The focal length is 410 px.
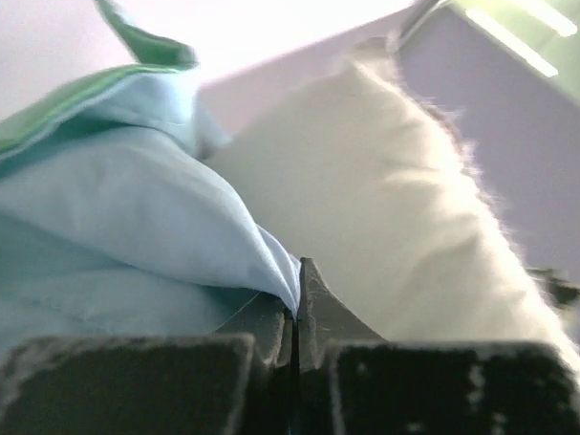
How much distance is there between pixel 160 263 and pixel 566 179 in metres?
0.825

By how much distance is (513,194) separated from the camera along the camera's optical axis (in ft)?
2.536

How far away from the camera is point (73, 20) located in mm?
525

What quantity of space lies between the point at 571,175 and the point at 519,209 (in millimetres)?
107

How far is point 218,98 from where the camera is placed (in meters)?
0.805

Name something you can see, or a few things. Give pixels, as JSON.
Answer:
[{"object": "pillow", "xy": [383, 186]}]

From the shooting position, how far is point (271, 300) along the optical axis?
0.102 m

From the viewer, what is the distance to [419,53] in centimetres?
90.4

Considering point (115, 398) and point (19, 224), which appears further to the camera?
point (19, 224)

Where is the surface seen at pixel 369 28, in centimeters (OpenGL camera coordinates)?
(17.2, 41.0, -88.0)

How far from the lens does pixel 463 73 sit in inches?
33.45

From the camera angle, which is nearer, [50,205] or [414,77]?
[50,205]

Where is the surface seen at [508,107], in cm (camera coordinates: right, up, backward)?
(43.5, 21.8, -79.6)

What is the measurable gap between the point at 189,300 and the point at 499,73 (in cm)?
88.7

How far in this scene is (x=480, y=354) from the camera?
0.109 feet

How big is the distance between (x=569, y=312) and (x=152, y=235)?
360mm

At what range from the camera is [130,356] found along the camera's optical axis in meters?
0.034

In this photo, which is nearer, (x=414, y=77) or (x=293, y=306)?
(x=293, y=306)
